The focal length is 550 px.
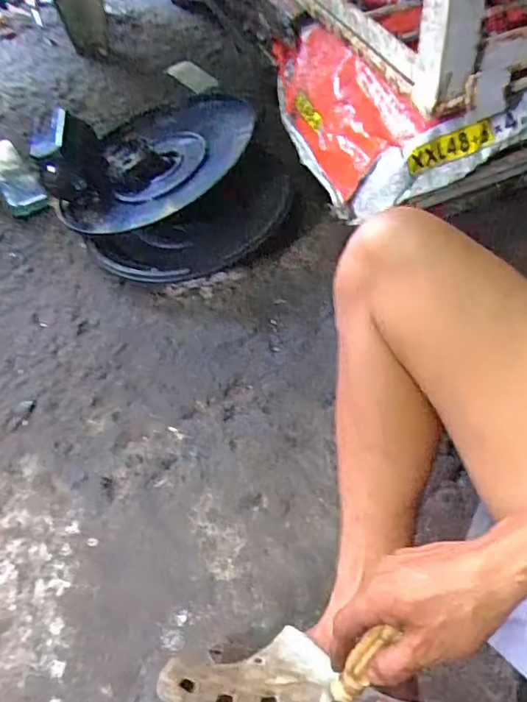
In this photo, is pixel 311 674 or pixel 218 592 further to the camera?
pixel 218 592

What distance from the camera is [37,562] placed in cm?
66.1

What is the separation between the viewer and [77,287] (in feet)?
2.95

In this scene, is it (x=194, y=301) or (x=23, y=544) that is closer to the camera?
(x=23, y=544)

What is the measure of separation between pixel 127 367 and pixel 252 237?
0.993 feet

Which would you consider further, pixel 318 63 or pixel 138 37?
pixel 138 37

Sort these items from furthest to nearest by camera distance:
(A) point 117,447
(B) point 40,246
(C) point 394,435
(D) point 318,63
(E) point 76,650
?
(B) point 40,246 > (D) point 318,63 > (A) point 117,447 > (E) point 76,650 > (C) point 394,435

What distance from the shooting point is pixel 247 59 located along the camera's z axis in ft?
3.48

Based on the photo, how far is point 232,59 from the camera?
1.11m

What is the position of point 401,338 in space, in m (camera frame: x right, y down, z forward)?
(0.123, -0.011, 0.489)

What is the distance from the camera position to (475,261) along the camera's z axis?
18.97 inches

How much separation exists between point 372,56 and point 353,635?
0.71 meters

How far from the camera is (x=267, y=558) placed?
0.67 meters

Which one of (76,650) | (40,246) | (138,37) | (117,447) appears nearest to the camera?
(76,650)

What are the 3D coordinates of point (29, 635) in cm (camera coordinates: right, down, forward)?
(-26.4, 32.0, 61.7)

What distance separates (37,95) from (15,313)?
534 mm

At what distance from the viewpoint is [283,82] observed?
3.252 ft

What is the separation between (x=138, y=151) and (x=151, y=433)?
1.701ft

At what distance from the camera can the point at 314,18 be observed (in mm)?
844

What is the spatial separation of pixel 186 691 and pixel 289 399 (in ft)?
1.30

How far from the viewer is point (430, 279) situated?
0.48 m

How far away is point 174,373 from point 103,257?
239 millimetres

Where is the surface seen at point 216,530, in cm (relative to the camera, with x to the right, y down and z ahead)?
(-5.9, 22.5, 68.8)
